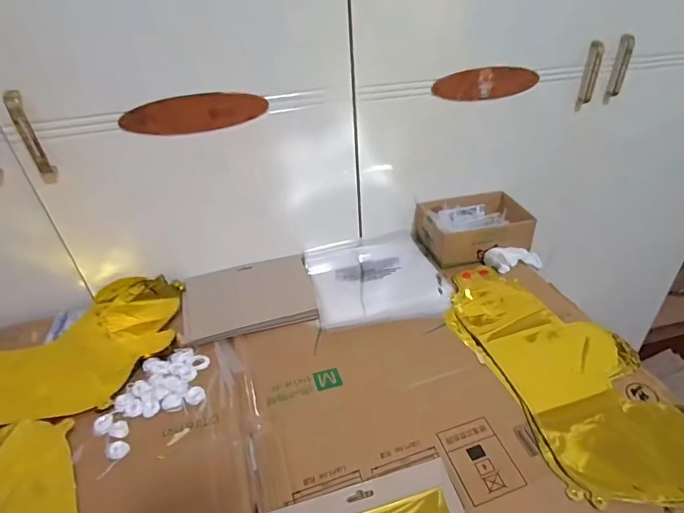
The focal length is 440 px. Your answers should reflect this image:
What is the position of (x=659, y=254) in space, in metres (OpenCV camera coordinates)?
(0.889, -0.004, 1.151)

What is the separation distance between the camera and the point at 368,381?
57.0cm

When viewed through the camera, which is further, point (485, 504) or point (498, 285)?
point (498, 285)

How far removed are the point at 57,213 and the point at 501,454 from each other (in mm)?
682

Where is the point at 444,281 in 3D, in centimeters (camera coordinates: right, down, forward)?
(17.2, 4.3, 71.3)

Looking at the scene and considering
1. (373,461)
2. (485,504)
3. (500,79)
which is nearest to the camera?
(485,504)

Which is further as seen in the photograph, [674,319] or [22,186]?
[674,319]

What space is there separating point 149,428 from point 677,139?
1175 mm

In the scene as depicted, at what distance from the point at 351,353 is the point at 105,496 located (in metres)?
0.316

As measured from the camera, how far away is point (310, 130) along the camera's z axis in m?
0.734

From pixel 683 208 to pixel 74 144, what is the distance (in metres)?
1.277

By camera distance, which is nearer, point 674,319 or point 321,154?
point 321,154

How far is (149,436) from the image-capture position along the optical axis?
0.522 meters

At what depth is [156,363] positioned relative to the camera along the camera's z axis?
60.8cm

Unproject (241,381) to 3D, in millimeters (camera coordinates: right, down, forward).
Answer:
(-129, 165, 579)

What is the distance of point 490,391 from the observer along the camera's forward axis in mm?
534

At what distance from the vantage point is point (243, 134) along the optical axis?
2.318 feet

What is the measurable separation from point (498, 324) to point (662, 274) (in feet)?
2.920

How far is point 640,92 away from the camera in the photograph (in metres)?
0.959

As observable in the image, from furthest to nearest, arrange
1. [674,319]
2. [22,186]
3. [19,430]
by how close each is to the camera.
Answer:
[674,319] → [22,186] → [19,430]

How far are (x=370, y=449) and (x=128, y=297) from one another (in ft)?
1.563

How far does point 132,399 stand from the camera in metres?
0.561

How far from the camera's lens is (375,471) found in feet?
1.522
